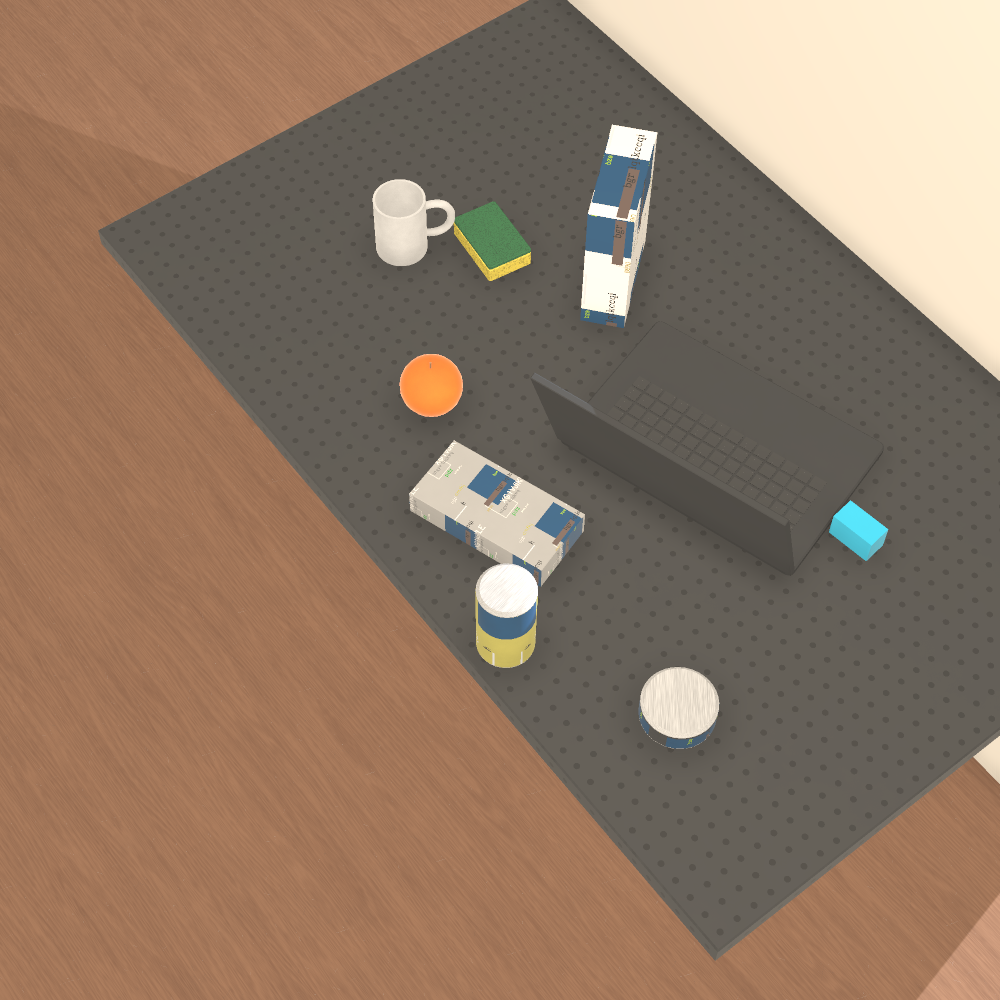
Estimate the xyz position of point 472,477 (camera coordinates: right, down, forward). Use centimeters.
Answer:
(-3.2, -2.6, 213.7)

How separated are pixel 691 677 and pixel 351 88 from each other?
6.315ft

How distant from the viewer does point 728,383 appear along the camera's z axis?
2244mm

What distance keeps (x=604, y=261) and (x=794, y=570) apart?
433 millimetres

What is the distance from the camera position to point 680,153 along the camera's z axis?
246.5 centimetres

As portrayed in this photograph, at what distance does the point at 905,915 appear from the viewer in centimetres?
268.4

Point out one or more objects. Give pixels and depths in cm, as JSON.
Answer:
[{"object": "box", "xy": [496, 512], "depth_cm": 211.1}, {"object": "sponge", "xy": [492, 241], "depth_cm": 234.1}]

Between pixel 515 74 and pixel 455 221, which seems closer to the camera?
pixel 455 221

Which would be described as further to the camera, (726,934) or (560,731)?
(560,731)

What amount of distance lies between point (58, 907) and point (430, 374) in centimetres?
105.3

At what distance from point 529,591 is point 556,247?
59.4cm

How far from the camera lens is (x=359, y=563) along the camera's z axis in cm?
299.9

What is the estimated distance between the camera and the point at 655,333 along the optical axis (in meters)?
2.285

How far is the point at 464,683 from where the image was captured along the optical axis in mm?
2883

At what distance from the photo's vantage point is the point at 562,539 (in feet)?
6.864

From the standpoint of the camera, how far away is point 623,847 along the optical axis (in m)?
1.946

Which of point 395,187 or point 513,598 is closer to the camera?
point 513,598

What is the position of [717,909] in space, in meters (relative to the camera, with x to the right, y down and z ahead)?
(0.223, 0.420, 1.896)
